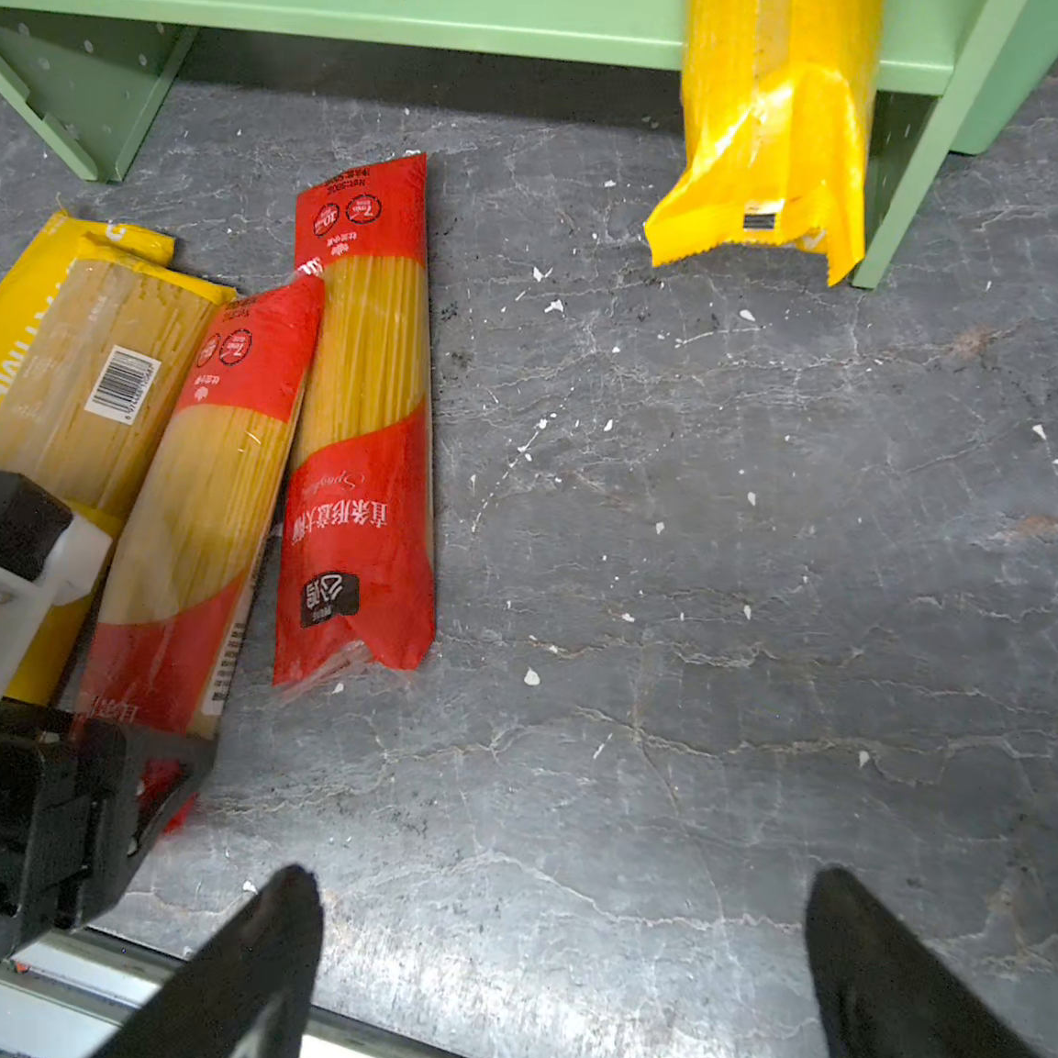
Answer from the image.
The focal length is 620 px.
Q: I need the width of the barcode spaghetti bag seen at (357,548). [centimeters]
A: About 7 centimeters, judging by the image.
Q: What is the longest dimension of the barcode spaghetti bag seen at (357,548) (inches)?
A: I'd guess 11 inches.
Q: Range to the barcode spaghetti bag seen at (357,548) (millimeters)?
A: That's 292 millimeters.
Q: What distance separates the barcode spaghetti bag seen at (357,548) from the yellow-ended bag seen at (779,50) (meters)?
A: The distance is about 0.24 meters.
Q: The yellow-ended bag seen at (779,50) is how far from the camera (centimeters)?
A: 18 centimeters or so.
